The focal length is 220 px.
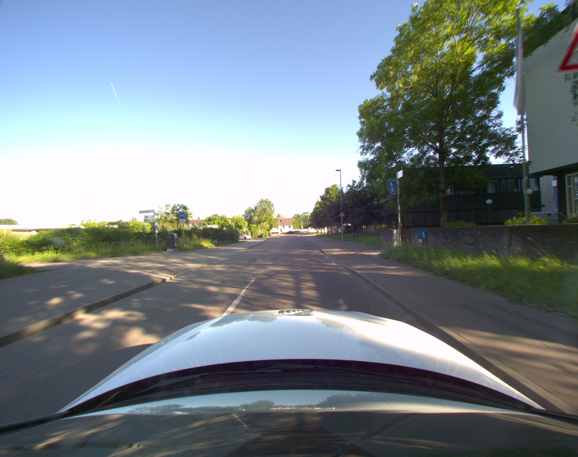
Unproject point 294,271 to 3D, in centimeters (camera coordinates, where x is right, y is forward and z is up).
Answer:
(6, 748, -152)

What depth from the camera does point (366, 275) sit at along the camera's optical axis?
6339 mm

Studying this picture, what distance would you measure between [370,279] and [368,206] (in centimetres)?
2132

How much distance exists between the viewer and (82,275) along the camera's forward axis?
7.51 m

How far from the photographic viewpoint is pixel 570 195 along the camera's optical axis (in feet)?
53.2

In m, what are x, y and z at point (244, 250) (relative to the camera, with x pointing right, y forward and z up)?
(-3.86, 17.22, -1.85)

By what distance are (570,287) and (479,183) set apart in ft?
73.3

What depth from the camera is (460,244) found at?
7.95 meters

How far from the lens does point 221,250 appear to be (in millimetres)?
17318

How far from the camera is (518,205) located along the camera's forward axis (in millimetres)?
25471

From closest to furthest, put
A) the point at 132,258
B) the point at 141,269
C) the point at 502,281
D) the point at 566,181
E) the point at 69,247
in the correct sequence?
the point at 502,281, the point at 141,269, the point at 132,258, the point at 566,181, the point at 69,247

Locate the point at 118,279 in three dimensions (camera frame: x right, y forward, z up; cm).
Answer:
(-544, 675, -163)

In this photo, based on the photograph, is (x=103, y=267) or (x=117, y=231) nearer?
(x=103, y=267)

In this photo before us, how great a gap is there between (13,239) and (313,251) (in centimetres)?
2381

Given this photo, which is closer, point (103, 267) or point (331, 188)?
point (103, 267)

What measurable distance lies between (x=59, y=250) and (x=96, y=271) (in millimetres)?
11915

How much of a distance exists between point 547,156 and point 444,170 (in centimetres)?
652

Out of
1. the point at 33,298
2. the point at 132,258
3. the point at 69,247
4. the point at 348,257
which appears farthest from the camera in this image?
the point at 69,247

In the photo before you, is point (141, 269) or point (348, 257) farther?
point (348, 257)

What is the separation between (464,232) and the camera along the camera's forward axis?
7.83m

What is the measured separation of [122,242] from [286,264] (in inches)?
729

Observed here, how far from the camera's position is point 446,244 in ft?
28.4

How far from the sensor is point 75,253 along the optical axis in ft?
50.8
